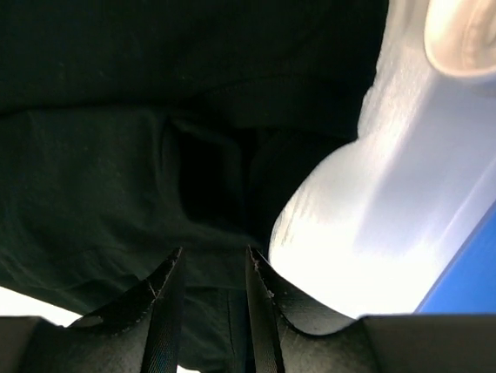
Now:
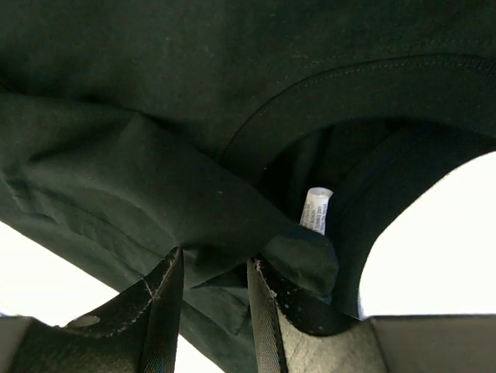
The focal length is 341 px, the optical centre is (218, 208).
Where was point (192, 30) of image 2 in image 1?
[85, 56]
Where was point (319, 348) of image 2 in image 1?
on the gripper
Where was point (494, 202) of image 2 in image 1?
[355, 181]
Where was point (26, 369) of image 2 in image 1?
on the gripper
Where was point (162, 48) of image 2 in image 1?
[58, 73]
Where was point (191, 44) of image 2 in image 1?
[86, 70]
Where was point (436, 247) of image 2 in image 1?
[321, 221]
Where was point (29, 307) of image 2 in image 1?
out of view
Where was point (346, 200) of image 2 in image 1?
[245, 193]
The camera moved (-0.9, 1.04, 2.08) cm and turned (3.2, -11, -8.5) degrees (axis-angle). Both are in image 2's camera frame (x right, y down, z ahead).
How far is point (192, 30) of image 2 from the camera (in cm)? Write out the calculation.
Match in image 1: (85, 56)
Lens distortion: small
Corrected for the turn = (85, 56) rotated by (-3.2, 11, 8.5) degrees = (178, 73)
Shift in y = 73 − 30 = 43 px
Pixels from centre = 73 − 208 = -135 px
Depth = (focal length × move down − pixels from centre × move ahead) / shift = (341 × 1.04 − (-135) × 2.08) / 43 = (354.64 − (-280.8)) / 43 = 635.44 / 43 = 14.8 cm
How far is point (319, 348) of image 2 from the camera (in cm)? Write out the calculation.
Match in image 1: it moves with the camera, so can't triangulate
Estimated depth ≈ 4.5 cm
